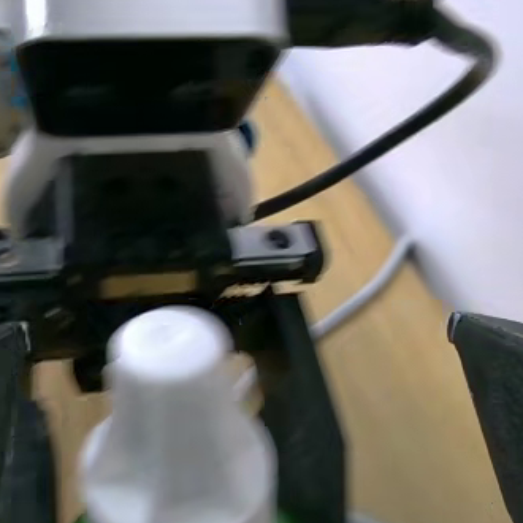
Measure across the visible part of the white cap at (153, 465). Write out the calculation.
Real size ~ 2.8 cm
Edge pixels: (81, 465), (274, 465)
Size in pixels = 274 - 81 = 193 px
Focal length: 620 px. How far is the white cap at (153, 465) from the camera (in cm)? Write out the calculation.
Distance = focal length * real size / size in pixels = 620 * 2.8 / 193 = 9.0 cm
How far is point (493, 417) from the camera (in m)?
0.09
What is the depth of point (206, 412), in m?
0.08
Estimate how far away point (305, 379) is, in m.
0.13
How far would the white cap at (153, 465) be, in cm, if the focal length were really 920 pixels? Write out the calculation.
Distance = focal length * real size / size in pixels = 920 * 2.8 / 193 = 13.3 cm
